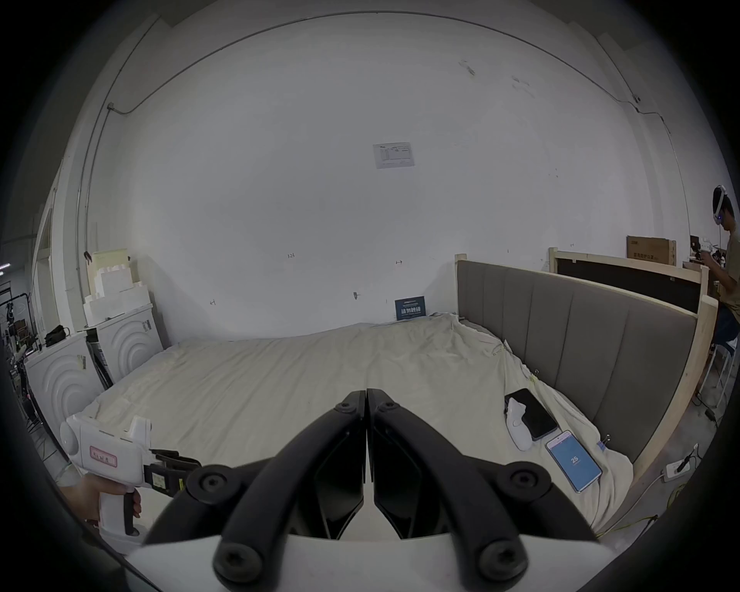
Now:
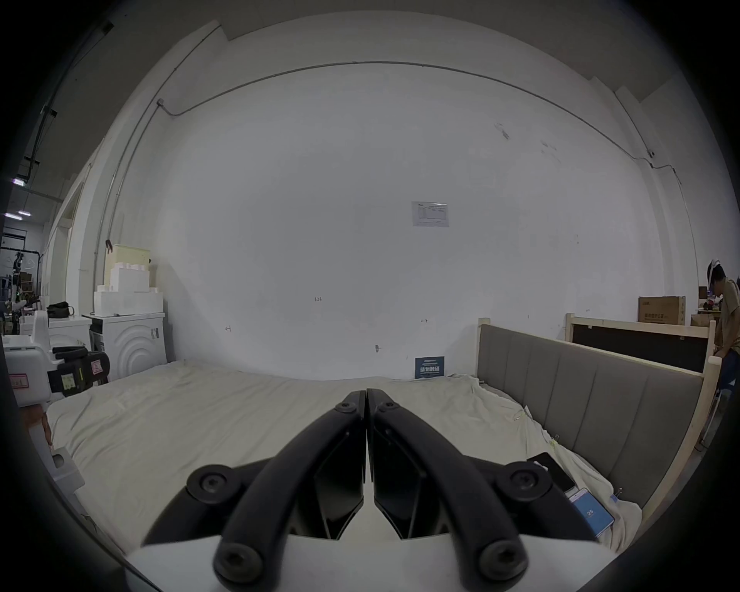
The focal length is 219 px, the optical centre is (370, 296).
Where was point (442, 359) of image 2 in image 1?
[422, 299]
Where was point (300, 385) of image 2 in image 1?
[286, 342]
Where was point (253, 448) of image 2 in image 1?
[242, 407]
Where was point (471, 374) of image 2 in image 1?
[452, 311]
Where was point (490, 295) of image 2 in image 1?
[465, 231]
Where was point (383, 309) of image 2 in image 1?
[356, 255]
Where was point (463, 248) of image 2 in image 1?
[431, 186]
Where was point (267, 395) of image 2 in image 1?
[255, 357]
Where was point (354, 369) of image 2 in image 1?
[336, 319]
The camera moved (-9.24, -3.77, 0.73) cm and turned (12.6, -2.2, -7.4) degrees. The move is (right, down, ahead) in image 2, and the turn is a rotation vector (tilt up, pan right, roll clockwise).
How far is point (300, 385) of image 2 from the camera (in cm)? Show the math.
In image 1: (286, 342)
Lens distortion: too large to triangulate
Depth ≈ 106.2 cm
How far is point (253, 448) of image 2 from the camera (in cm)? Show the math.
In image 1: (242, 407)
Lens distortion: too large to triangulate
Depth ≈ 49.7 cm
